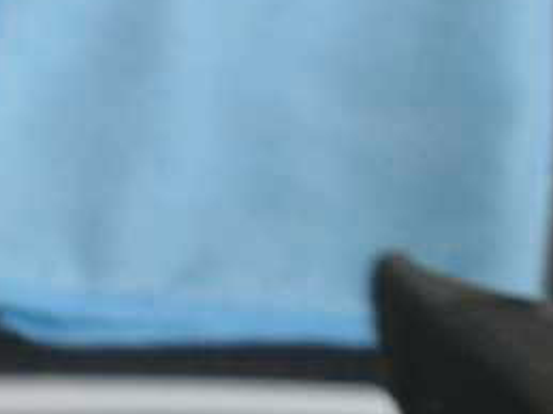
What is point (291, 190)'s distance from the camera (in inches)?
13.88

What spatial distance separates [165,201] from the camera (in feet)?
1.148

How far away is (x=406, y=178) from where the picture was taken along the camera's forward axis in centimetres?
35.4

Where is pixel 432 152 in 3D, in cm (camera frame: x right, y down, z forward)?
(4.0, -1.4, 35.6)

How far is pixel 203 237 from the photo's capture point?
0.349 m

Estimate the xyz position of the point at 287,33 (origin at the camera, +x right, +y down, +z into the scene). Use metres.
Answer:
(0.003, -0.046, 0.360)

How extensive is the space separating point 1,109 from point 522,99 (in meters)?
0.136

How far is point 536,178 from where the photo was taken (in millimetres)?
356

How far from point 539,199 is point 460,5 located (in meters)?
0.055

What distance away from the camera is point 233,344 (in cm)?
36.0

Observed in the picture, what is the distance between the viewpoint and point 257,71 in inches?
14.08

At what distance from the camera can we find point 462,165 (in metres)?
0.356

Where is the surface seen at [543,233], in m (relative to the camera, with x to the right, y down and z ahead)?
(0.068, 0.007, 0.354)

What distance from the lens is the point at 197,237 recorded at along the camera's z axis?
34.9 cm
